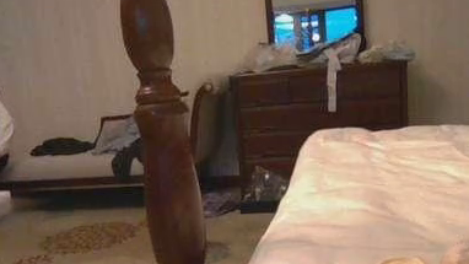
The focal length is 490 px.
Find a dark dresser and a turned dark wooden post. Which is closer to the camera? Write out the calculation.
Dark dresser: pixel (279, 104), depth ≈ 331.0 cm
Turned dark wooden post: pixel (174, 213), depth ≈ 80.2 cm
Compare the depths: 80.2 < 331.0
Closer to the camera: turned dark wooden post
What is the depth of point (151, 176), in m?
0.789
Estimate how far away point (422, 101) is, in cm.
365.2
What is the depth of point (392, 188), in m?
0.919
